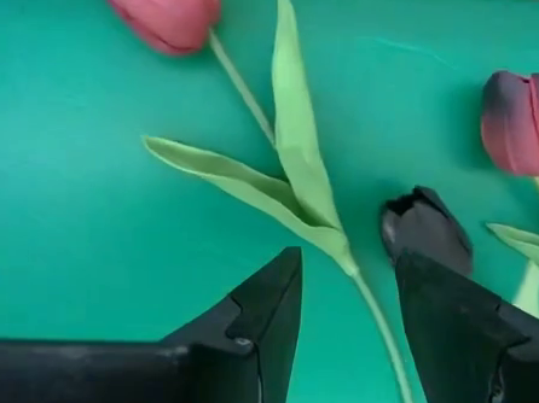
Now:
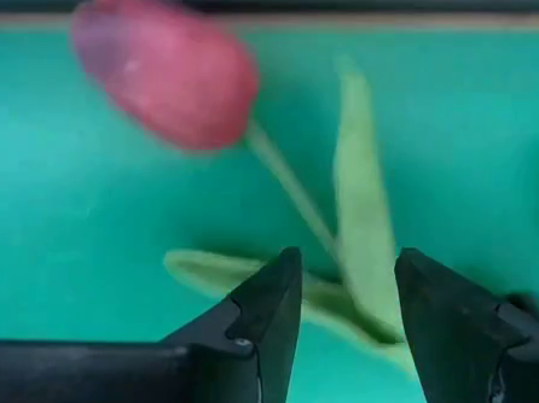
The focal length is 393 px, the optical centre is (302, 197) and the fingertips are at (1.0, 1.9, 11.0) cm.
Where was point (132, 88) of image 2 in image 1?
out of view
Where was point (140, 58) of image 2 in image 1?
out of view
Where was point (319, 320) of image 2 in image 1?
[259, 203]
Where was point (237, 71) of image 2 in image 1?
out of view
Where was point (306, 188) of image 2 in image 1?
[253, 95]
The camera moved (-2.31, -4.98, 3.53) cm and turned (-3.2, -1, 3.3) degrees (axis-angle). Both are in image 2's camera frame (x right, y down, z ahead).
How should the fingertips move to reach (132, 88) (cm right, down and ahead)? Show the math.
In image 1: out of view, so can't triangulate
Depth ≈ 9.2 cm
Right of the camera = (x - centre x) × depth / focal length = (132 - 302) × 9.2 / 393 = -4.0 cm
Down from the camera = (y - centre y) × depth / focal length = (88 - 197) × 9.2 / 393 = -2.6 cm
From the fingertips = (right, down, depth) - fingertips = (-4.0, -2.6, 9.2) - (1.0, 1.9, 11.0) = (-5.0, -4.5, -1.8) cm
Between the fingers? no
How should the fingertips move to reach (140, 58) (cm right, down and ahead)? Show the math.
In image 1: out of view, so can't triangulate
Depth ≈ 9.0 cm
Right of the camera = (x - centre x) × depth / focal length = (140 - 302) × 9.0 / 393 = -3.7 cm
Down from the camera = (y - centre y) × depth / focal length = (58 - 197) × 9.0 / 393 = -3.2 cm
From the fingertips = (right, down, depth) - fingertips = (-3.7, -3.2, 9.0) - (1.0, 1.9, 11.0) = (-4.7, -5.1, -2.0) cm
Between the fingers? no
